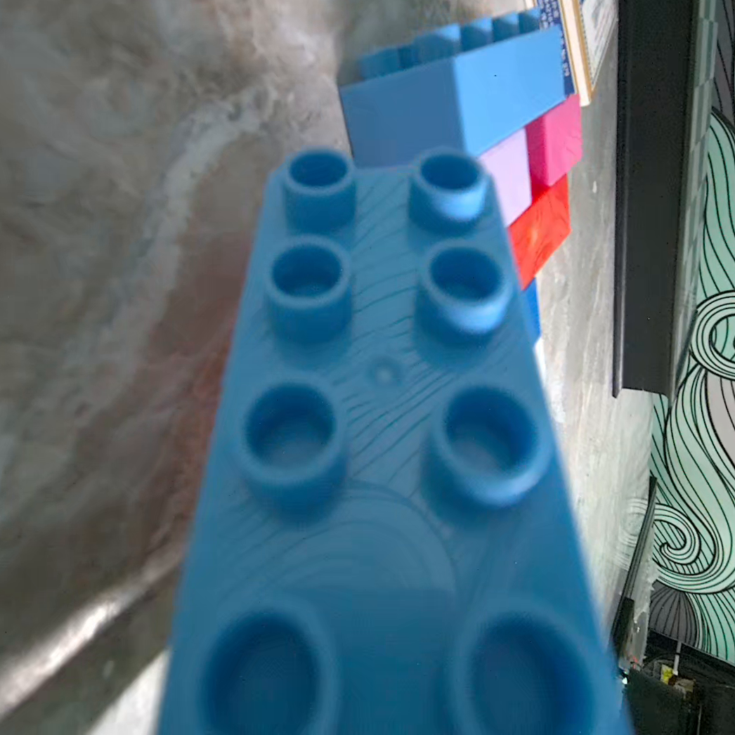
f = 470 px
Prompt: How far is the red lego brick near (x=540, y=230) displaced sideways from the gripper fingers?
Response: right 5.2 centimetres

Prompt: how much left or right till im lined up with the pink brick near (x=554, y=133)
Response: right 5.6 centimetres

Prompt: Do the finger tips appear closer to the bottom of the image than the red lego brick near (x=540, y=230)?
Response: yes

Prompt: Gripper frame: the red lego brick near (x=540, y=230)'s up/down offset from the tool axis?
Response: up 4.7 centimetres

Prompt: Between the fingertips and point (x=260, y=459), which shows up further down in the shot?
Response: the fingertips

